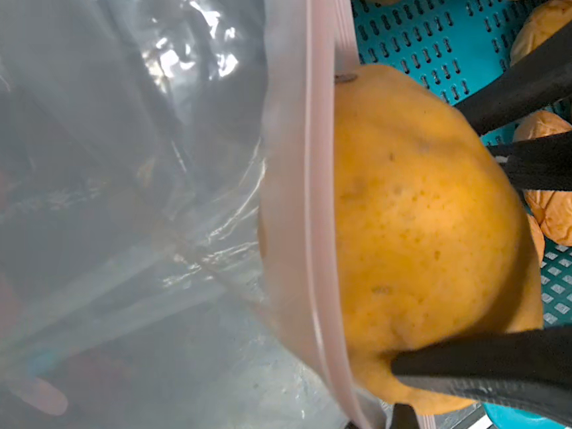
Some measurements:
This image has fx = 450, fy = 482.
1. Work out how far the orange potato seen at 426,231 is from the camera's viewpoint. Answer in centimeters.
9.5 cm
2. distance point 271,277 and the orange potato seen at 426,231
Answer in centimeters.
3.5 cm
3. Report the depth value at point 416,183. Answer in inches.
3.7 in
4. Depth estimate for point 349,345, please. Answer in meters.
0.109 m
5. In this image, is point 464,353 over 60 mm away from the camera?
Yes
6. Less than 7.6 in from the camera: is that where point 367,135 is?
Yes
